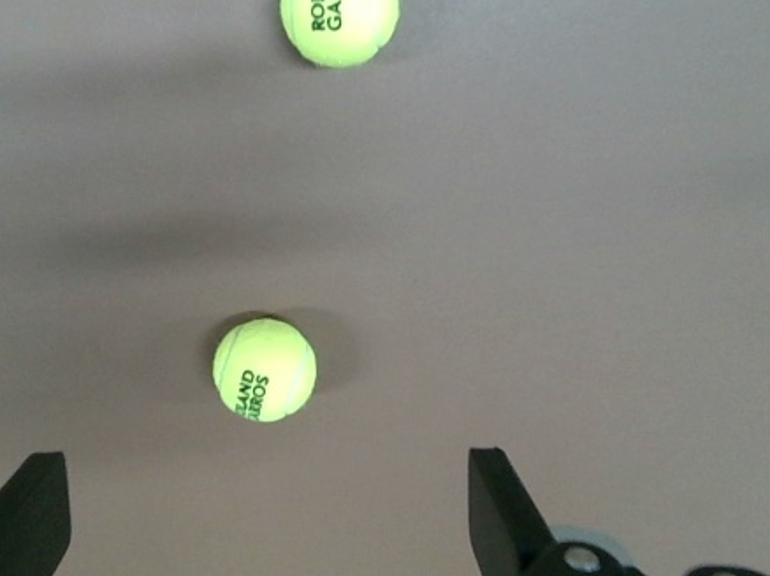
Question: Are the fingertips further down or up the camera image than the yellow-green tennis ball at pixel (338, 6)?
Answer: In the camera image, the fingertips appear further down.

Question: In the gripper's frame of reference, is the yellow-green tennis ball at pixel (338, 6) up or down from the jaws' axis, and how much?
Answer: It's 14.8 centimetres up.

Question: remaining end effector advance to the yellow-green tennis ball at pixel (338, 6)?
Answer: Still 21.9 centimetres.

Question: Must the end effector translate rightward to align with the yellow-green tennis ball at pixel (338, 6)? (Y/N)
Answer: Y

